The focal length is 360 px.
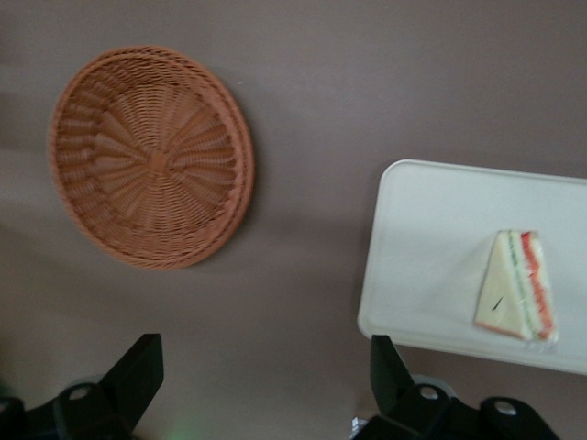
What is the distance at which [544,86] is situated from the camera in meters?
0.437

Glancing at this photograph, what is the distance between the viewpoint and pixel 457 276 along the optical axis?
19.63 inches

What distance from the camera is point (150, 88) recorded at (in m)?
0.490

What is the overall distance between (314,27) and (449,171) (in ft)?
0.853

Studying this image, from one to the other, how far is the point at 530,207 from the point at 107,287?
643 millimetres

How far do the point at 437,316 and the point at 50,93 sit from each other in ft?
2.159

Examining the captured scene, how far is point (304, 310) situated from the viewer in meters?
0.543

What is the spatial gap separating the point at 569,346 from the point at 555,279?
0.103m

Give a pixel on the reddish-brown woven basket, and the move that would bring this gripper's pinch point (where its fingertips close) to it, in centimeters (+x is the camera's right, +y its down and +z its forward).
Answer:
(151, 155), offset (-19.5, -15.2, 34.6)

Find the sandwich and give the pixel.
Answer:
(518,286)

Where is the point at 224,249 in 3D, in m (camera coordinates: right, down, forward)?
(-0.109, 0.038, 0.540)

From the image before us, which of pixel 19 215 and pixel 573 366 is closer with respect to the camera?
pixel 573 366

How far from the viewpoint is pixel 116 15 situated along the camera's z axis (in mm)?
489

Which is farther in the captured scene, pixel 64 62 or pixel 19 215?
pixel 19 215

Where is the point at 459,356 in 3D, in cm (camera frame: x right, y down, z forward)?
(24.2, 19.5, 52.5)

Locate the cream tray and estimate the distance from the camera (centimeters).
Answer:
(422, 238), 49.4 centimeters

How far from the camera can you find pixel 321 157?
0.492 metres

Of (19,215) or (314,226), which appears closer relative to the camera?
(314,226)

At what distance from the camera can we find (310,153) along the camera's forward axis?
1.616 feet

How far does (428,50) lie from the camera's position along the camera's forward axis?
0.447 meters
